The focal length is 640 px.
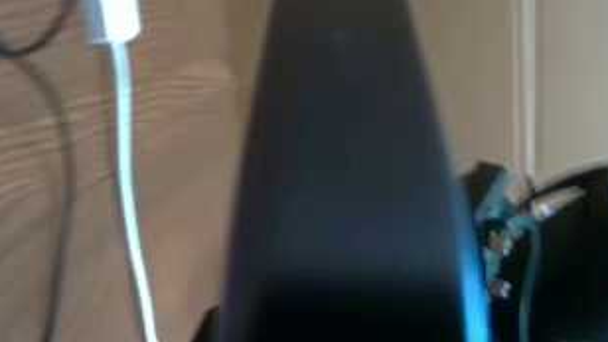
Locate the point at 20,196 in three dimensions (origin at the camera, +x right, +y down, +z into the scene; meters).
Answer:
(-0.205, 0.019, 0.456)

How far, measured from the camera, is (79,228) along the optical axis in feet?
1.748

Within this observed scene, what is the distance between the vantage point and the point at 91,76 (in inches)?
22.26

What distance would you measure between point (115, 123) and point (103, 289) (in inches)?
6.10

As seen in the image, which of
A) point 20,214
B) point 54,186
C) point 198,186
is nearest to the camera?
point 20,214

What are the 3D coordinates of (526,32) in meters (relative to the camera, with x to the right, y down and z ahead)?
(0.308, -0.192, 0.898)

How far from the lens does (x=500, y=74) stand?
3.020 ft

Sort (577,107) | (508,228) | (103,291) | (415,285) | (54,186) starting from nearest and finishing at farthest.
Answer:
(415,285), (508,228), (54,186), (103,291), (577,107)

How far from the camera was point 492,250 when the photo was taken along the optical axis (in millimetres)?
274

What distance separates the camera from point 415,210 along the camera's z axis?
0.050 metres

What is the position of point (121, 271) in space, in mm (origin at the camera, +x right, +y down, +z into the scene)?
(-174, 96, 606)

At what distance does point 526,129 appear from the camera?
36.79 inches

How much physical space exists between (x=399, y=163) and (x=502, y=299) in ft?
0.771

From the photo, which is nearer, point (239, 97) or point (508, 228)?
point (508, 228)

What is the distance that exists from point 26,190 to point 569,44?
2.414 ft

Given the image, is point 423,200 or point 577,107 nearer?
point 423,200

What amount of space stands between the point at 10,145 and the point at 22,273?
93 mm

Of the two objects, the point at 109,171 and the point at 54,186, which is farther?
the point at 109,171

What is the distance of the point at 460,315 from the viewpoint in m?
0.045

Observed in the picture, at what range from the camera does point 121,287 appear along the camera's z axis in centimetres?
60.5

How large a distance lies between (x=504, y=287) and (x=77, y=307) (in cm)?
37.7

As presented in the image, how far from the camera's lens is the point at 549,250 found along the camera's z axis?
26.4 cm
